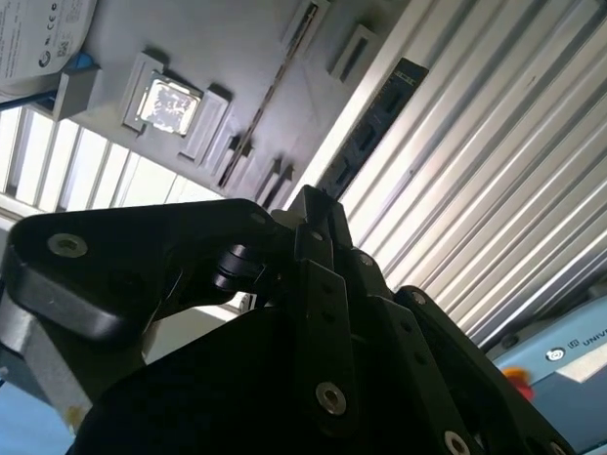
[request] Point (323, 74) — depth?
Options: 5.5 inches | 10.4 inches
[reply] 10.4 inches
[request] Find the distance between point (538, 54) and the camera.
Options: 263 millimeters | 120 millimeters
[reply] 263 millimeters
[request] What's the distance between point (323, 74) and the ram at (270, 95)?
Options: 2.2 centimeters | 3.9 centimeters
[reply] 3.9 centimeters
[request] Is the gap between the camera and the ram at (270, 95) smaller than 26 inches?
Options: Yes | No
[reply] Yes
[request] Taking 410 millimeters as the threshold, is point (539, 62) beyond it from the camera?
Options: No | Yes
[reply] No
